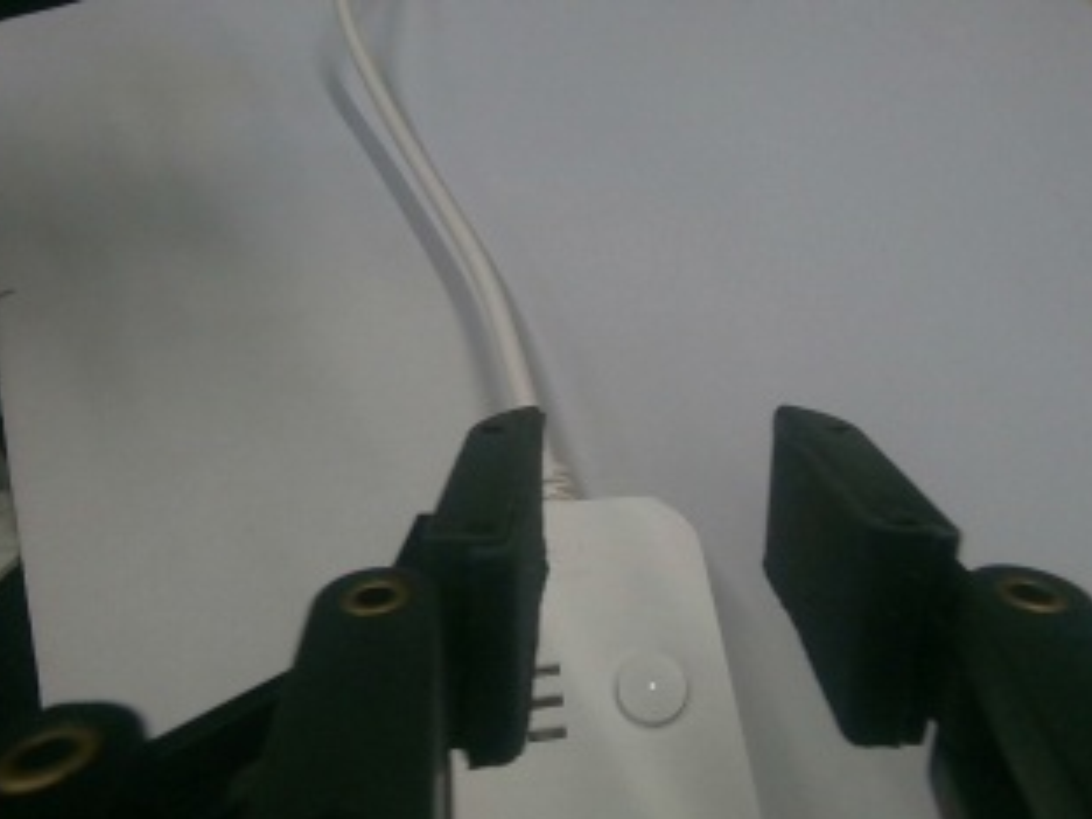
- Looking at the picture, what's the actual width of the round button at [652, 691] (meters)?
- 0.014 m
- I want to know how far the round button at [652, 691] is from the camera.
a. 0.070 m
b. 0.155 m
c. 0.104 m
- b. 0.155 m
